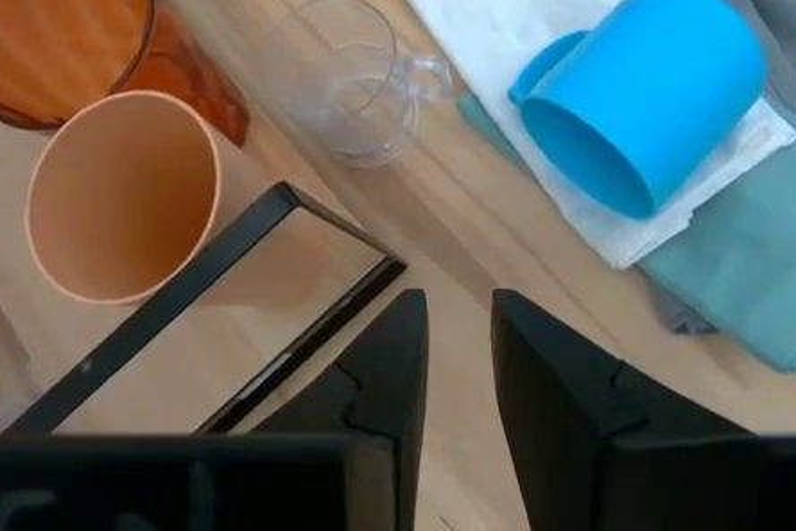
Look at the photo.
Input: Calculate the gripper-frame translation, excluding approach, that aligns the gripper with the bright blue mug. (Unit: cm)
Output: It needs 8.8 centimetres right and 1.6 centimetres up.
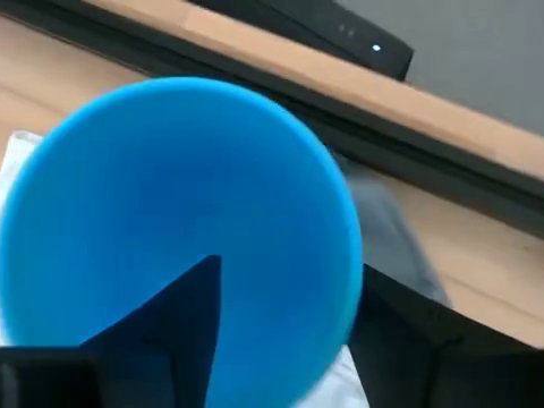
Input: Calculate the gripper-frame translation, excluding approach, that aligns the gripper with the mug at (x=150, y=180). (Unit: cm)
Output: It needs 4.1 centimetres left and 2.4 centimetres up.
